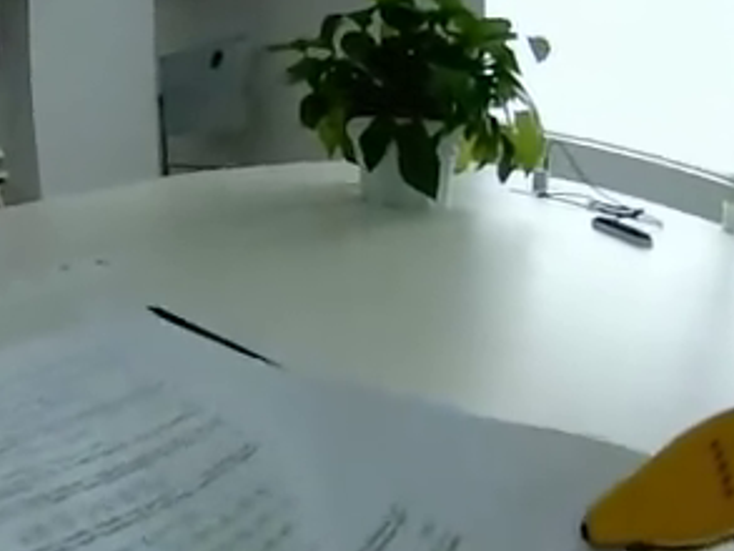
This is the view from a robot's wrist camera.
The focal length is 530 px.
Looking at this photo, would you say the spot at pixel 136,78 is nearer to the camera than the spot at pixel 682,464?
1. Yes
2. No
2
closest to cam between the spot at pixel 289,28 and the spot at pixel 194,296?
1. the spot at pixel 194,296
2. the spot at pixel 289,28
1
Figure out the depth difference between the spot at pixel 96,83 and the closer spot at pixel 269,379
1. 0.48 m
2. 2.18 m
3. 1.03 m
2
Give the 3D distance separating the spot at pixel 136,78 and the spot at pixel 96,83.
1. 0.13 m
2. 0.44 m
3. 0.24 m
3
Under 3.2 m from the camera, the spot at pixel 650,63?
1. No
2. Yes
2
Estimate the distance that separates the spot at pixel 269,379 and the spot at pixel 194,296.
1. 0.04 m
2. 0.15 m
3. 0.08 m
2
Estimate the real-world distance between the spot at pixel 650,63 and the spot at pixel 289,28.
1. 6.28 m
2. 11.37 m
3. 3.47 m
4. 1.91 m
4
